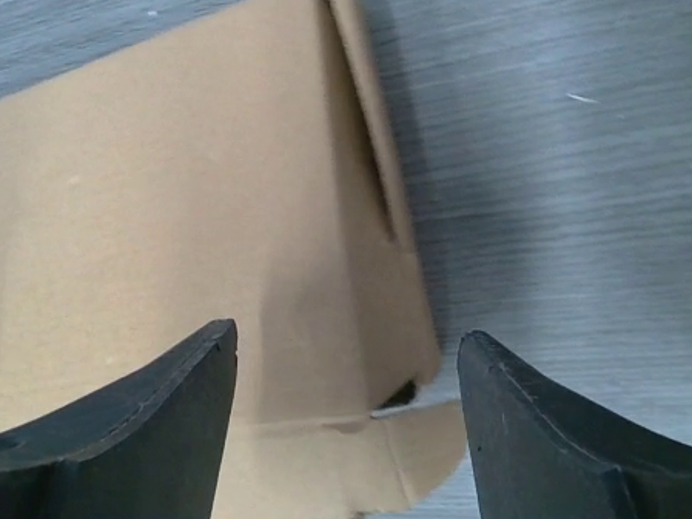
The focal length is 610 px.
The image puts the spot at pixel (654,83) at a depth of 184 mm.
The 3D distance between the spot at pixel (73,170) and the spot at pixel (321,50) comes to 97 mm.
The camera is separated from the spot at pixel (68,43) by 254 mm.
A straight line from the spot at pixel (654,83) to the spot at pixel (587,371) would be 95 mm long.
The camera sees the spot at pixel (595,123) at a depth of 191 mm.
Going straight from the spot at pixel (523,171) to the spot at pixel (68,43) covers 193 mm.
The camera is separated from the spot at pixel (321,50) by 176 mm.
